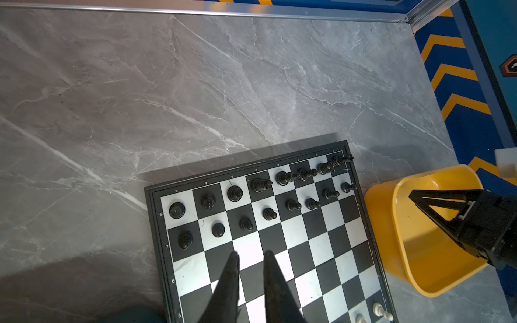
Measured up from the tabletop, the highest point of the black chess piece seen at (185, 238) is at 0.043m.
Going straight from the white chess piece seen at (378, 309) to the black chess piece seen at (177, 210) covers 0.326m.
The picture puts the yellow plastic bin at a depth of 0.345m.
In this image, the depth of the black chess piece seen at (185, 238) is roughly 0.207m.
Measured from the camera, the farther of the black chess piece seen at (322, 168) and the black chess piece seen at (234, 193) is the black chess piece seen at (322, 168).
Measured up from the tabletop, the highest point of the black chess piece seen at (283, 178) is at 0.063m.
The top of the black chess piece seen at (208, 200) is 0.052m above the tabletop.
